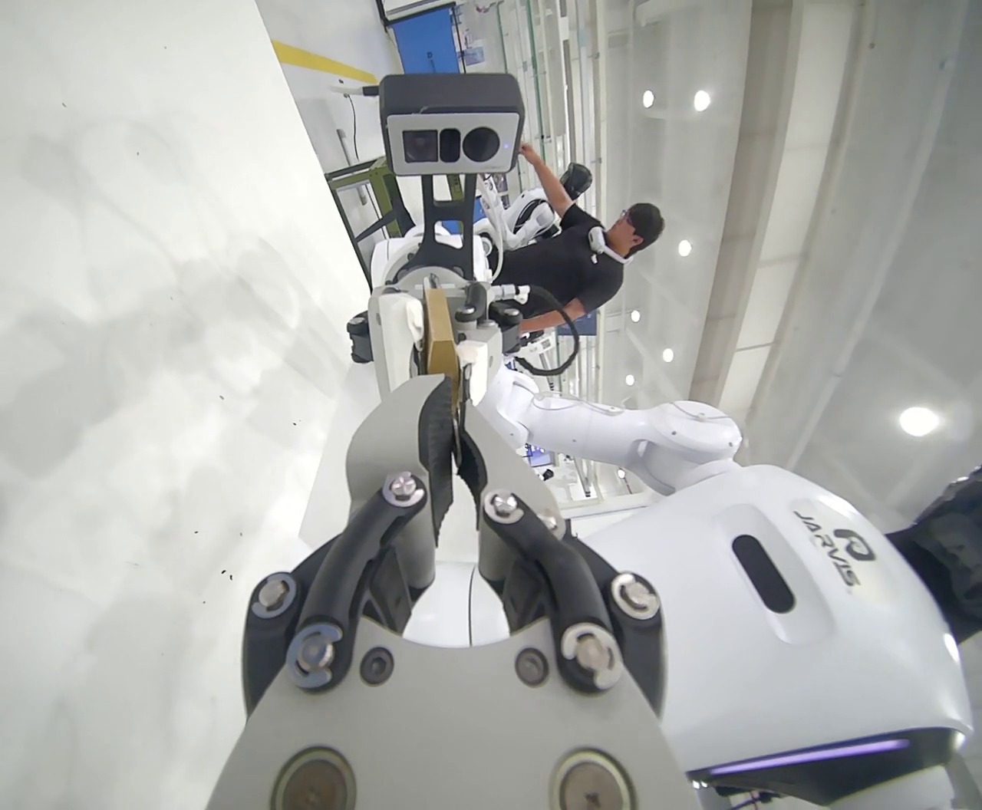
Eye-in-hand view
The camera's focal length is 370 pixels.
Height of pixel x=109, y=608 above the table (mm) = 0
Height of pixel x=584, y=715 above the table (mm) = 218
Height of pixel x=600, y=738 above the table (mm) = 220
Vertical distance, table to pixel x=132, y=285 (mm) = 0
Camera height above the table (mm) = 215
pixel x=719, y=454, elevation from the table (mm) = 476
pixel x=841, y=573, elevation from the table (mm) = 449
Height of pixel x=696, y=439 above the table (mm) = 452
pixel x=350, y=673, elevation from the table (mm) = 183
